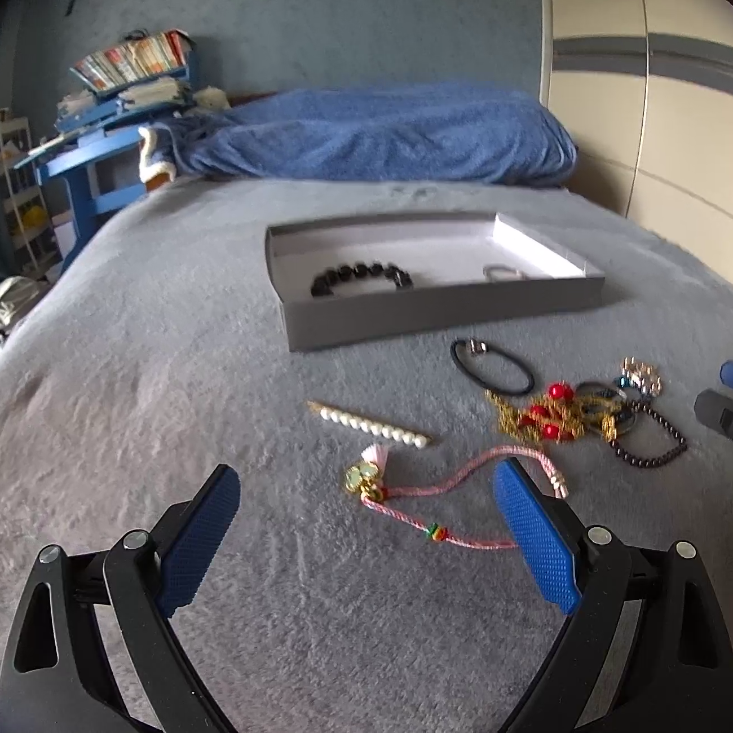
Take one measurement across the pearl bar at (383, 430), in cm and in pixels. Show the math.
True span ≈ 6.7 cm
Edge pixels: (307, 406), (428, 444)
Apparent span = sqrt((428 - 307)^2 + (444 - 406)^2) = 127 px
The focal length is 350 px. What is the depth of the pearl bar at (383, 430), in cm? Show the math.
Distance = focal length * true span / apparent span = 350 * 6.7 / 127 = 18.5 cm
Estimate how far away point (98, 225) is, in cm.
133.0
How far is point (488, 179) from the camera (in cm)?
87.9
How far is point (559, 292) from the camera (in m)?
0.26
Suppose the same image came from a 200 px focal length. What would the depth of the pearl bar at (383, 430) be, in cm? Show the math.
Distance = focal length * true span / apparent span = 200 * 6.7 / 127 = 10.6 cm
